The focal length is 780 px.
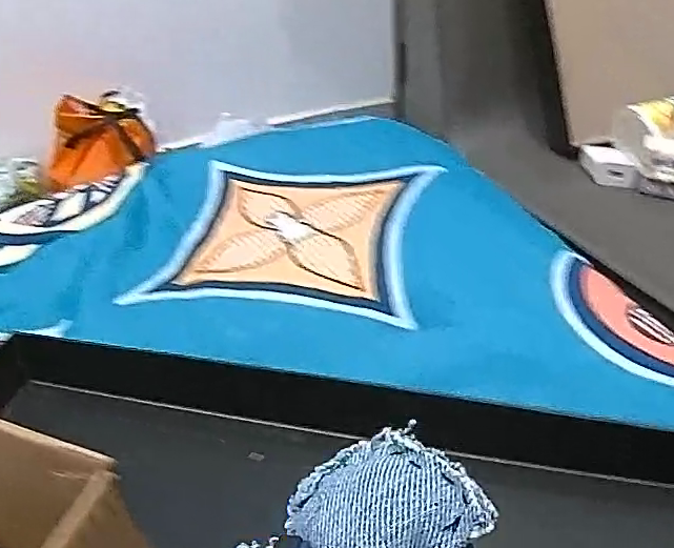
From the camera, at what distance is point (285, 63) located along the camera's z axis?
1560mm

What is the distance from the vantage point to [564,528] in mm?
295

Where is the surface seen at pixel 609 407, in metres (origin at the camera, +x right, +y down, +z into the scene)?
(0.129, 0.061, 0.352)

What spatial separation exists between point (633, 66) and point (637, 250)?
0.245 m

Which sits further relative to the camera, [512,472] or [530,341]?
[530,341]

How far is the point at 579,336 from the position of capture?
1.305ft

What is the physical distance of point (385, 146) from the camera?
60.3 centimetres

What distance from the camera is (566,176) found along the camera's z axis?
638 mm

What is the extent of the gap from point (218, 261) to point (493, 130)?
1.044 ft

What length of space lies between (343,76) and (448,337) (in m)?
1.297

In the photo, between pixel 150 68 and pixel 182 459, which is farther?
pixel 150 68

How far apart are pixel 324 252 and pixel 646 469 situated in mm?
250

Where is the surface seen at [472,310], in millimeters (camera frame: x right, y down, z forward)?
(75, 20, 430)

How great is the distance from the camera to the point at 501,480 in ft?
1.052

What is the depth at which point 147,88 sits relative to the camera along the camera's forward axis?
146.7 centimetres

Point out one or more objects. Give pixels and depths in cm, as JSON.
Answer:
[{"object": "black tray", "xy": [671, 516], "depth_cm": 29.1}, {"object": "blue patterned blanket", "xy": [313, 232], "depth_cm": 51.1}]

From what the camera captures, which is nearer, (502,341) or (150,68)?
(502,341)

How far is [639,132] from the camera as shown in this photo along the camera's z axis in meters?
0.631
